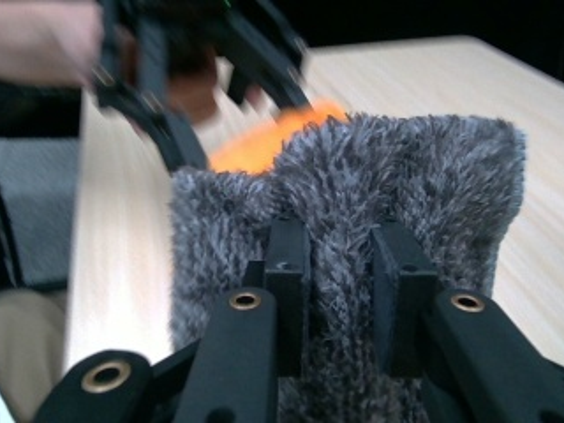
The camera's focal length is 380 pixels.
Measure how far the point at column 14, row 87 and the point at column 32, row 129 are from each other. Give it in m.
1.099 m.
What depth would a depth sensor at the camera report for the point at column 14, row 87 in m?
0.297 m.
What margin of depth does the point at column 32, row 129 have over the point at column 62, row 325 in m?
0.899 m.
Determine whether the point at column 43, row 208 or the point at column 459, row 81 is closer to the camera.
The point at column 459, row 81.
